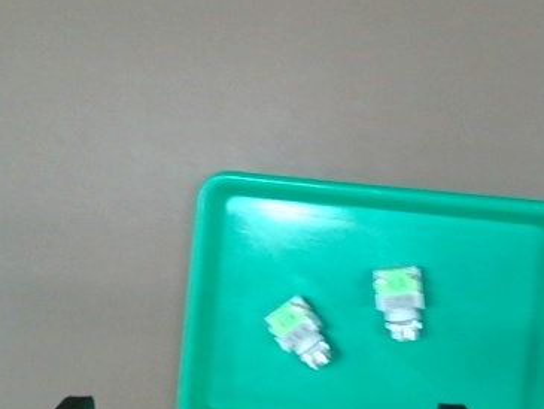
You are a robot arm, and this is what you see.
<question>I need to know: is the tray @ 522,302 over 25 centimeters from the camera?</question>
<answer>yes</answer>
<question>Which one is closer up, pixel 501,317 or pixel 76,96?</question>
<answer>pixel 501,317</answer>
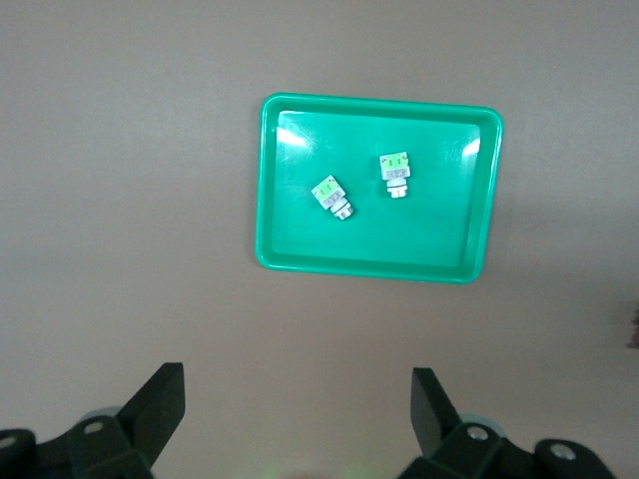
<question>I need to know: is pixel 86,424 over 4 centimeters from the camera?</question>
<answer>yes</answer>
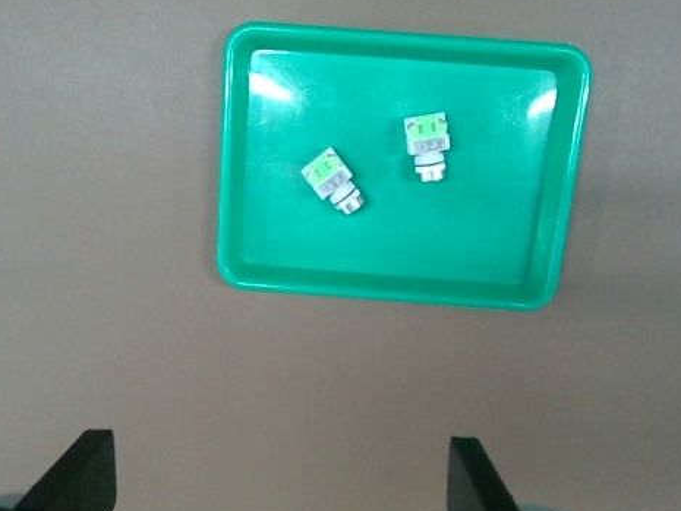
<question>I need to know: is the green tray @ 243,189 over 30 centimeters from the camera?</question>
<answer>yes</answer>
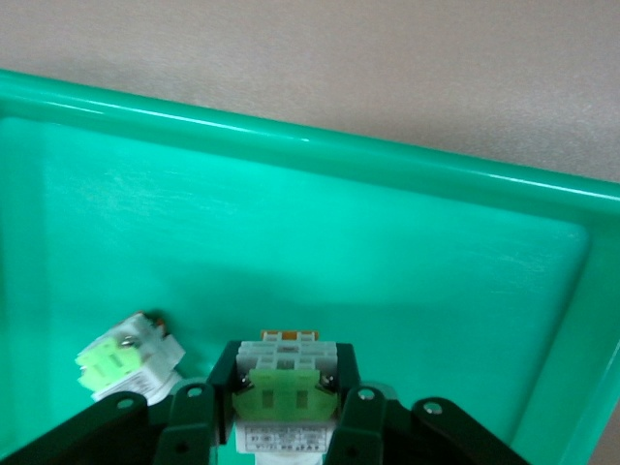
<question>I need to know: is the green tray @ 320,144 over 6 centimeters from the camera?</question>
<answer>yes</answer>
